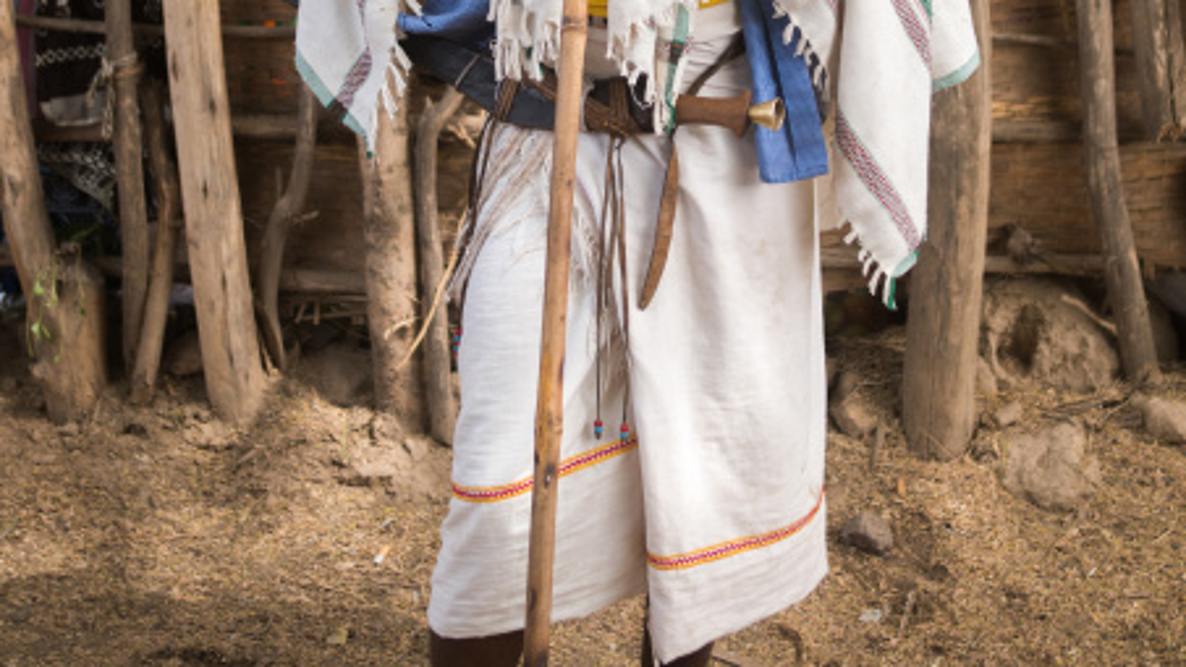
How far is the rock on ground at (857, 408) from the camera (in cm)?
365.8
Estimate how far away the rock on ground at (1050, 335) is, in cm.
373.0
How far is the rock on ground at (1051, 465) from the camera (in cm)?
345.9
